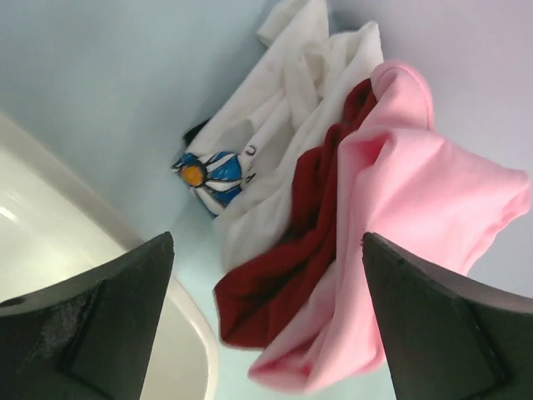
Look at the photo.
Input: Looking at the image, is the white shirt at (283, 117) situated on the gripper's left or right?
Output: I'm going with right.
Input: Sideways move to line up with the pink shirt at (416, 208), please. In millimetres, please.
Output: Just about 80 mm to the right.
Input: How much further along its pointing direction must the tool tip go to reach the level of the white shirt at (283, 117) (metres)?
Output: Around 0.108 m to go.
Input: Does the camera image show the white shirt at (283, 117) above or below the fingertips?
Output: The white shirt at (283, 117) appears above the fingertips in the camera image.
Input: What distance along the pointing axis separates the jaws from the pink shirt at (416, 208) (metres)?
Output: About 0.026 m along the axis.
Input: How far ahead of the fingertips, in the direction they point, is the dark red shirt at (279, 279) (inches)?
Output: 0.2 in or so.
